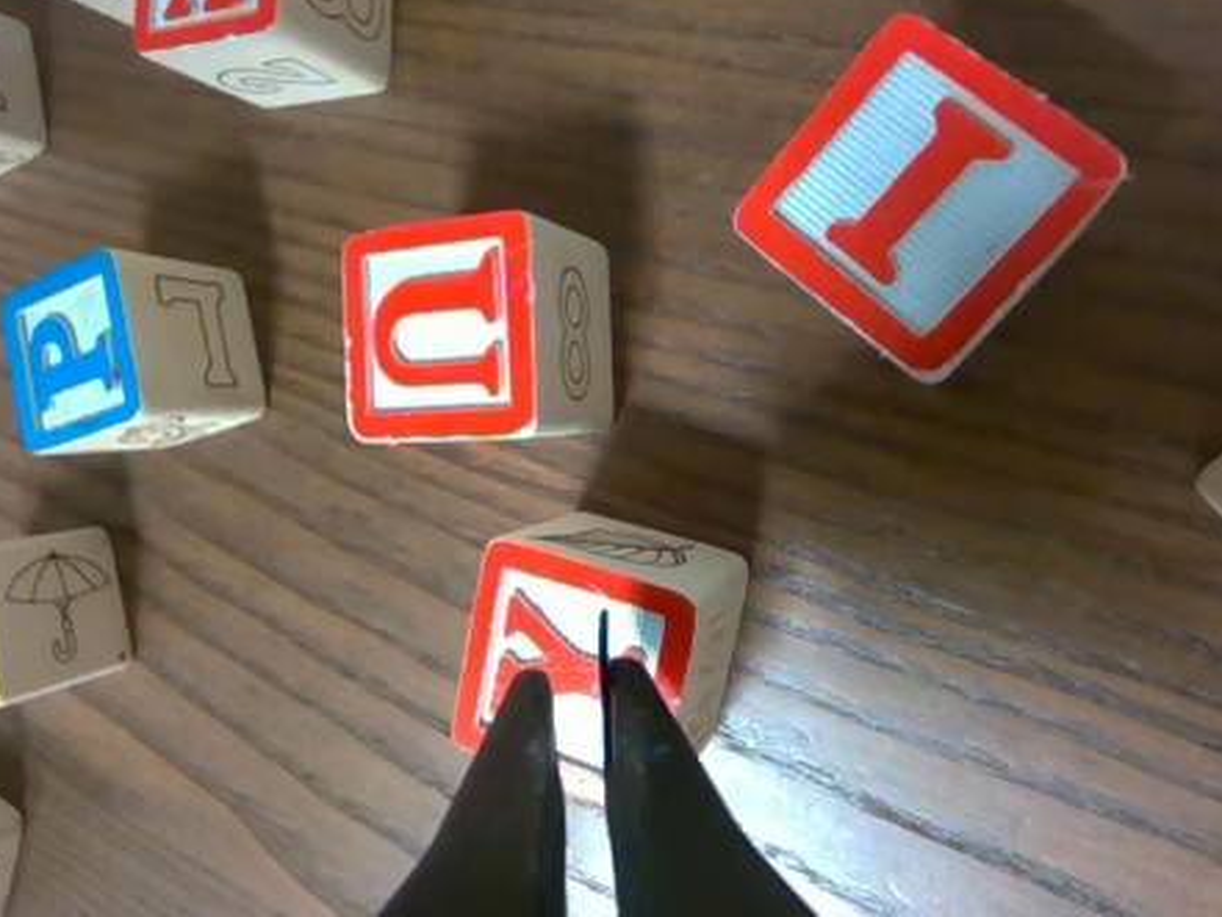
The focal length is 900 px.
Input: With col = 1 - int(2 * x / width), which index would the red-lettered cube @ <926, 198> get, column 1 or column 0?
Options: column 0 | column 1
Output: column 0
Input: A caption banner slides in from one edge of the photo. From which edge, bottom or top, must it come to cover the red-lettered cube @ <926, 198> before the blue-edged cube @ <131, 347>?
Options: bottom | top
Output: top
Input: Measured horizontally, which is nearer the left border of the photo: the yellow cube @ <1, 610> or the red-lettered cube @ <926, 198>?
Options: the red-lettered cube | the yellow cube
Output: the yellow cube
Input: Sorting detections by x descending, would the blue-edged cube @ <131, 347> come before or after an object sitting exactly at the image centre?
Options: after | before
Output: after
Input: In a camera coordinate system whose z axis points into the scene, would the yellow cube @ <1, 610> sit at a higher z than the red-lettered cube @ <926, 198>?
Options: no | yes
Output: yes
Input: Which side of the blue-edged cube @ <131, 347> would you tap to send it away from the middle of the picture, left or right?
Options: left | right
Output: right
